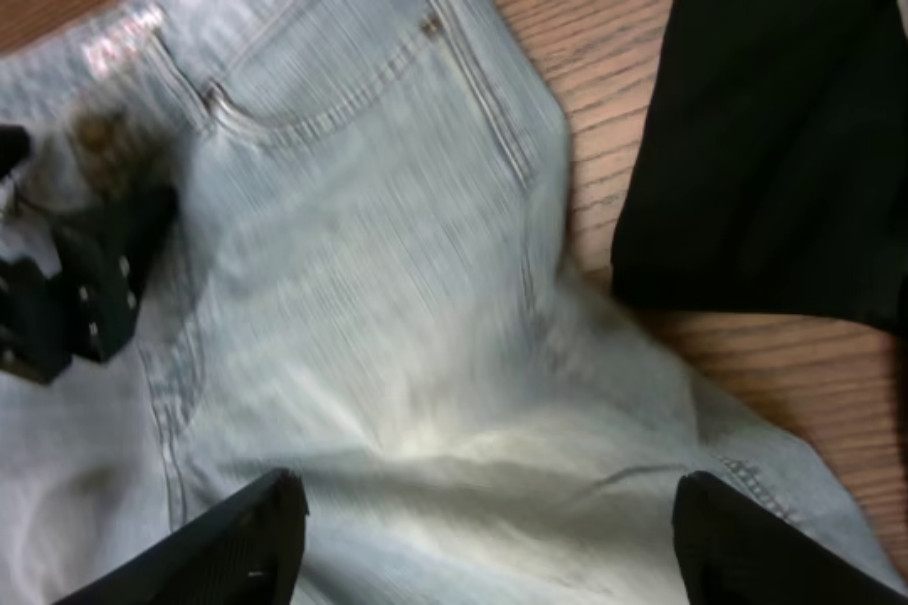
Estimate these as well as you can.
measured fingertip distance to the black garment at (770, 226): 17 centimeters
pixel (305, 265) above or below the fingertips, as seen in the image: above
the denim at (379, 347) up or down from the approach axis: down
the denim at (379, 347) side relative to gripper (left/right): left
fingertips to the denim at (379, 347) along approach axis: 16 centimeters
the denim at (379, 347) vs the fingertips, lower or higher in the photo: higher
